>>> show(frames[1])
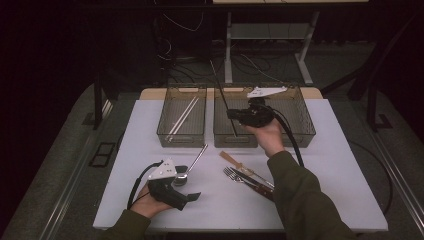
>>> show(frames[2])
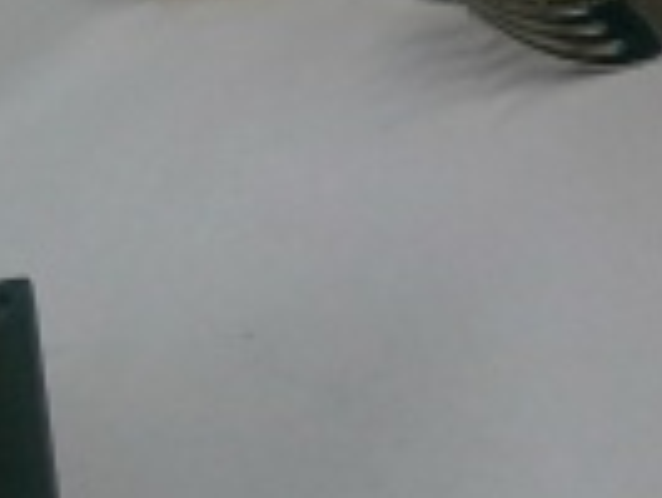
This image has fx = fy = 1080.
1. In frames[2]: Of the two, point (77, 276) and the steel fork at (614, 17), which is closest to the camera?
Point (77, 276).
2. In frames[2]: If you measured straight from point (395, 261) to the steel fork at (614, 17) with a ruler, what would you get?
Roughly 77mm.
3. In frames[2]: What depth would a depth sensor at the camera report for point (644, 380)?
Roughly 158mm.
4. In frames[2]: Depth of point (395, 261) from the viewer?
Roughly 173mm.
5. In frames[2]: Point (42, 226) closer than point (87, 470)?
Nope.
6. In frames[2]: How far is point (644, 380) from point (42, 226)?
Roughly 97mm.
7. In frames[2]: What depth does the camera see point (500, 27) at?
Roughly 208mm.
